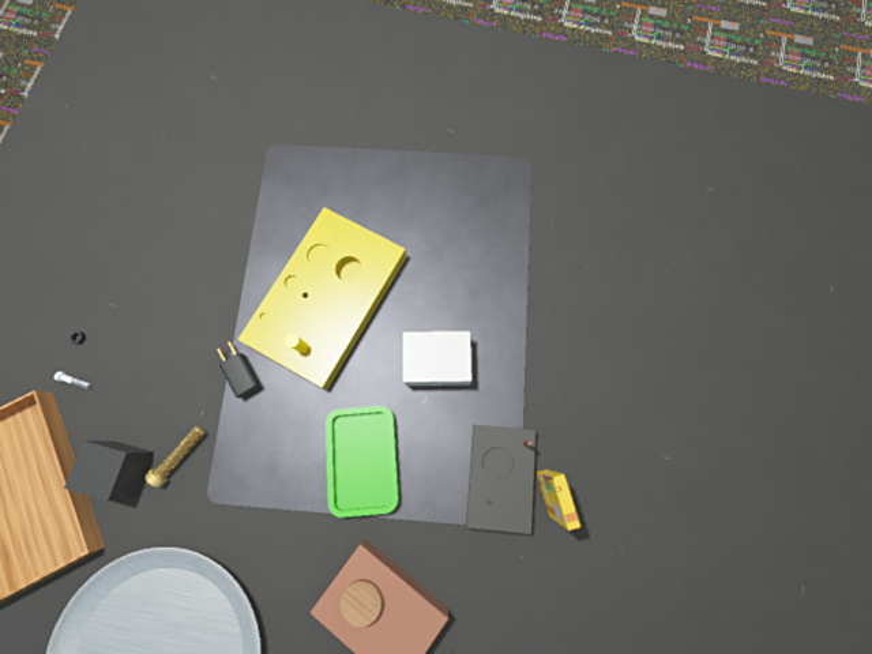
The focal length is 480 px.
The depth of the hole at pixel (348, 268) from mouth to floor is 1.7 cm.
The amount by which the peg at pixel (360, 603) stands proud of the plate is 0.9 cm.
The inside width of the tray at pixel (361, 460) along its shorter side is 5.6 cm.
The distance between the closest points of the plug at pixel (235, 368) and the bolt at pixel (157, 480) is 4.7 cm.
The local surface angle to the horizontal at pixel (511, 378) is 0°.
